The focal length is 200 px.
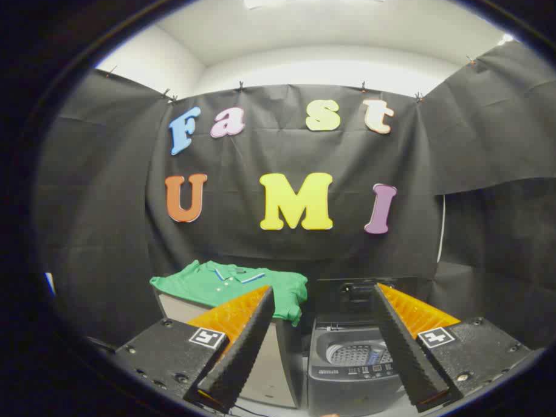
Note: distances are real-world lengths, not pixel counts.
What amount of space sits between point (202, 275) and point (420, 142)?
1.250 meters

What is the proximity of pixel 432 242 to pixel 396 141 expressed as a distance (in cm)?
68.1

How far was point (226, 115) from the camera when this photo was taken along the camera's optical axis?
1099mm

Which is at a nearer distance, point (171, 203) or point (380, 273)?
point (380, 273)

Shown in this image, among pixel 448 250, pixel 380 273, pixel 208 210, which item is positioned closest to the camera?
pixel 448 250

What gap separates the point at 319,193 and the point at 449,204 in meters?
0.694

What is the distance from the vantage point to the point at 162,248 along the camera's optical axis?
1.150 metres

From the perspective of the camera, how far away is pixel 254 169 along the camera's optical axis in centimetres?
104.7

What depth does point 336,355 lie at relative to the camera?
0.431 m

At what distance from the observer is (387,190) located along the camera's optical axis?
893 mm

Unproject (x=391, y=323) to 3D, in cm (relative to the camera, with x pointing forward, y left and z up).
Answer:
(7.8, -5.9, -7.6)

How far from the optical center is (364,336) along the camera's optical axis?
49.6cm

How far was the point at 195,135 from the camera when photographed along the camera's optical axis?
1.138 meters

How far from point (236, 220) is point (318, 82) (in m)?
1.110

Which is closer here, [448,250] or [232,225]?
[448,250]

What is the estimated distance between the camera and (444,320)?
5.9cm

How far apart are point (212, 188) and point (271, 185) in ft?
1.198

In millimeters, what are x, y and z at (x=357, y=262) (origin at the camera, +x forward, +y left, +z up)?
(932, -407, -332)

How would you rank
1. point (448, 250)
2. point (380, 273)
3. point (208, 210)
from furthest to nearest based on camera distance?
point (208, 210) > point (380, 273) > point (448, 250)

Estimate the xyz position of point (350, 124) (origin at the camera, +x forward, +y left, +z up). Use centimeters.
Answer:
(93.4, -37.0, 53.6)

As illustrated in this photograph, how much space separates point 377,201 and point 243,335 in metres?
0.986

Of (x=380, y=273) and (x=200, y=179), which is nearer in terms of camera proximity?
(x=380, y=273)

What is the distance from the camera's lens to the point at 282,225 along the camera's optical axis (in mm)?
1004
